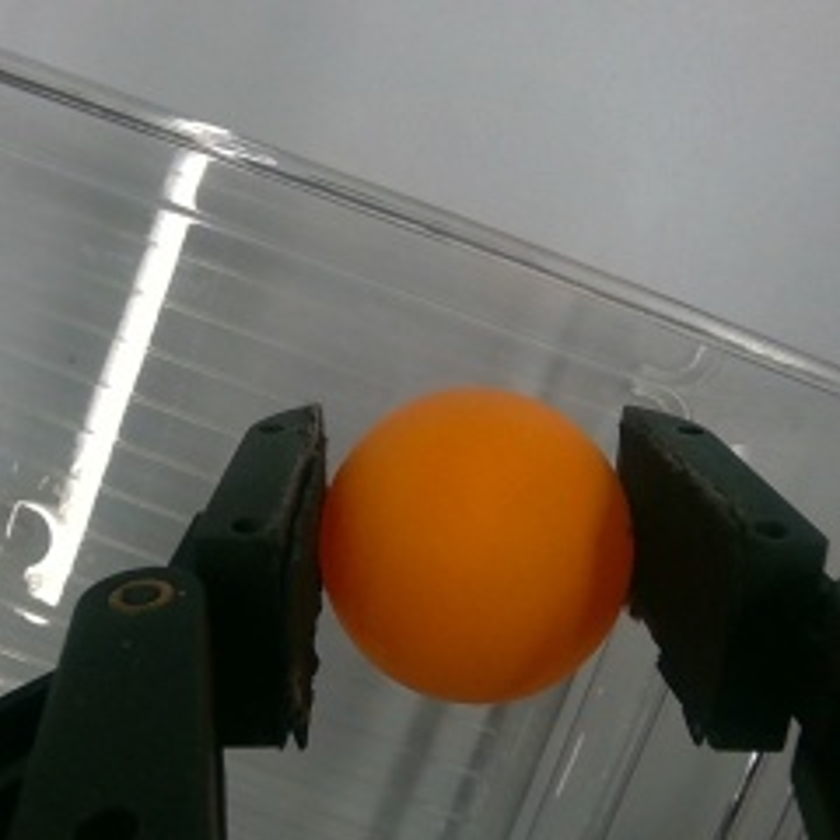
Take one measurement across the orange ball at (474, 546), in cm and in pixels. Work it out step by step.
Physical span ≈ 3.4 cm
Opposite edges: (323, 546), (631, 546)
Span in pixels = 631 - 323 = 308 px
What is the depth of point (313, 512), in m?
0.087
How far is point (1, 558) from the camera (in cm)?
17.0
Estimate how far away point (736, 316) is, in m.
0.161
